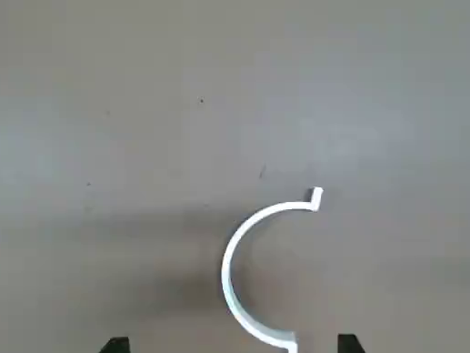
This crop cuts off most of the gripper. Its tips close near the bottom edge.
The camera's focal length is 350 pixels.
**What distance is the large clamp seen at (226, 272) from the camera at (metres)? Reply in plain English.**
0.379 m from the camera.

**Where does the large clamp seen at (226, 272) sit, left or right, with respect to the gripper? Reply in plain English.**
Left, no doubt.

